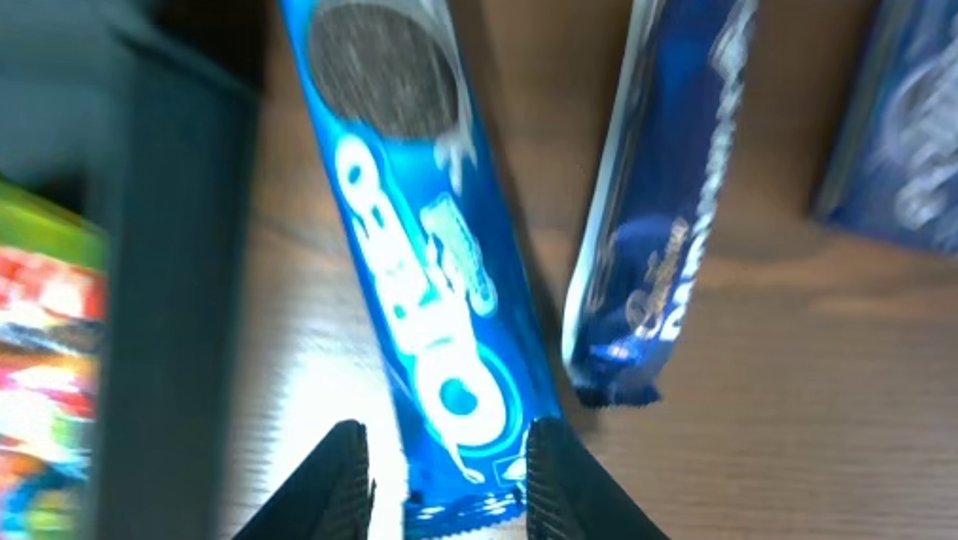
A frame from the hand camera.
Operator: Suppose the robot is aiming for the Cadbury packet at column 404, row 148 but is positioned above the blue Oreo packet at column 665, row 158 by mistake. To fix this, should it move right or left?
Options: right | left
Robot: left
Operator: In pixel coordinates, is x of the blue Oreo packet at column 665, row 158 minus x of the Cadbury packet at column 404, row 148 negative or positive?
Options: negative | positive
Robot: positive
